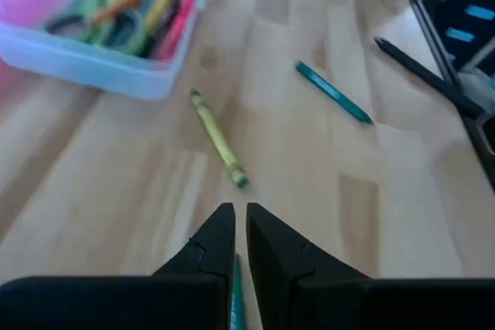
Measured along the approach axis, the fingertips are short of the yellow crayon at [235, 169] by 10.4 centimeters.
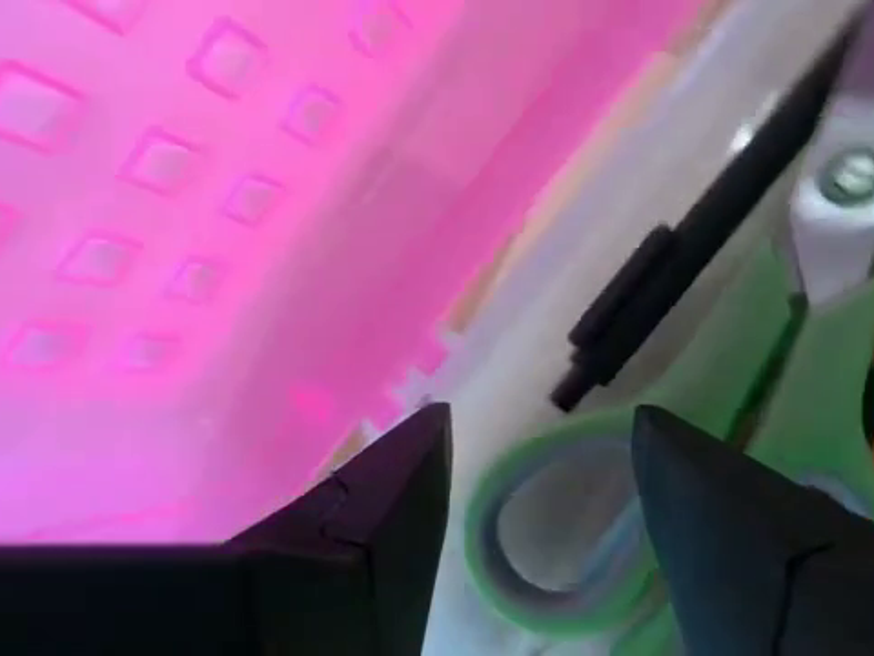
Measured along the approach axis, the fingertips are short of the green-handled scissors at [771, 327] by 1.2 centimeters.
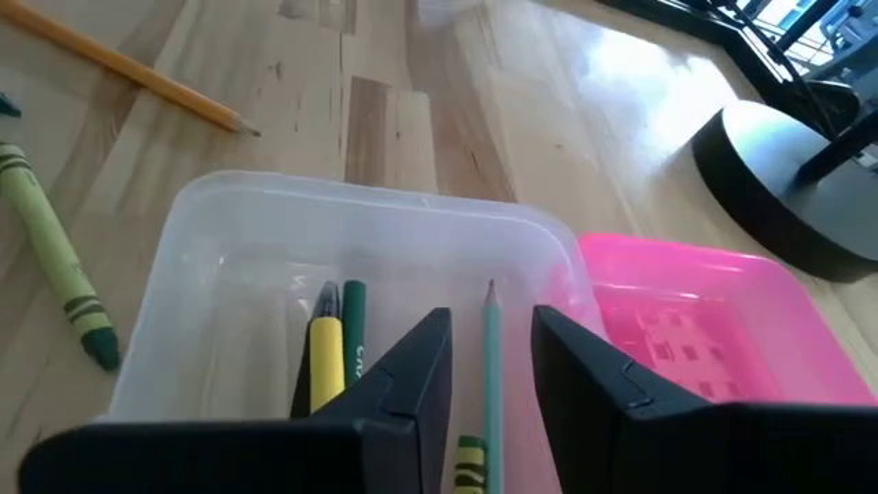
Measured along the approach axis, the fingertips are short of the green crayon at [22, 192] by 4.0 centimeters.
